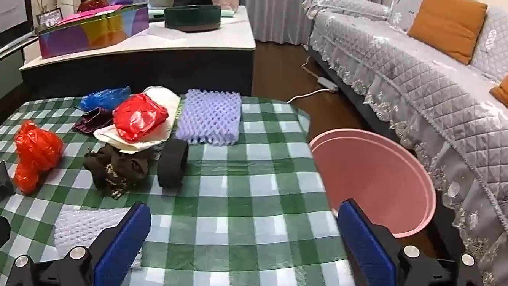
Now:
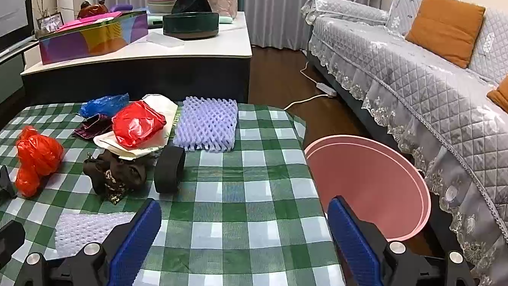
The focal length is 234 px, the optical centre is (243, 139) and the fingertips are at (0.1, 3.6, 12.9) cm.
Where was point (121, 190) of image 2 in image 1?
[123, 185]
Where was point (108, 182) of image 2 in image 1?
[109, 177]
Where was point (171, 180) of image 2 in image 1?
[174, 174]
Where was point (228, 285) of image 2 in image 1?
[235, 282]
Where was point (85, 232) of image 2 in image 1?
[85, 229]
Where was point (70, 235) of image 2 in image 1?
[70, 233]
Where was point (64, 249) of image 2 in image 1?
[64, 247]
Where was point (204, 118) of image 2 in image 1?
[207, 111]
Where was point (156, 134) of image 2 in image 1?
[159, 127]
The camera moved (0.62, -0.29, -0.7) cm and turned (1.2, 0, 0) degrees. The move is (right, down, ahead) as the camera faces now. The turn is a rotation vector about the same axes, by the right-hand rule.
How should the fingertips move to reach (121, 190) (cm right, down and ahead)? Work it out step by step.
Same point in image 1: (123, 185)
Lens distortion: too large to triangulate
Depth ≈ 24.8 cm
Right of the camera ≈ -14.5 cm
Down from the camera ≈ 6.1 cm
From the fingertips = (right, down, depth) - fingertips = (-14.5, 6.1, 24.8) - (0.1, 3.6, 12.9) = (-14.6, 2.5, 11.9) cm
Between the fingers? no
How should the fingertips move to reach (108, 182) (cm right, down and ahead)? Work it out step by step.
Same point in image 1: (109, 177)
Lens distortion: too large to triangulate
Depth ≈ 23.5 cm
Right of the camera ≈ -15.7 cm
Down from the camera ≈ 5.0 cm
From the fingertips = (right, down, depth) - fingertips = (-15.7, 5.0, 23.5) - (0.1, 3.6, 12.9) = (-15.8, 1.4, 10.6) cm
Between the fingers? no
